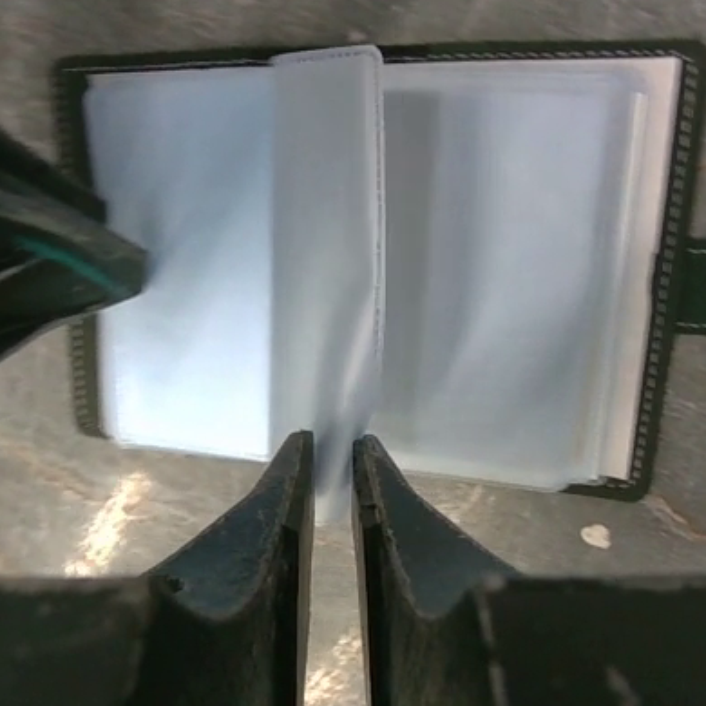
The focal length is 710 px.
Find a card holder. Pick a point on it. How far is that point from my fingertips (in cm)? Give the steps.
Where the fingertips would meet: at (330, 450), depth ≈ 14.9 cm
Card holder: at (426, 247), depth ≈ 16.5 cm
Ahead = object depth - fingertip depth = 16.5 - 14.9 = 1.6 cm
Right of the fingertips ≈ 2.2 cm
Down from the fingertips ≈ -4.5 cm
Straight-line distance = √(ahead² + right² + down²) = √(1.6² + 2.2² + (-4.5)²) = 5.3 cm
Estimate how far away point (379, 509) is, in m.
0.101
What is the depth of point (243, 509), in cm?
10.2
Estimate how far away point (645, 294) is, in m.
0.157
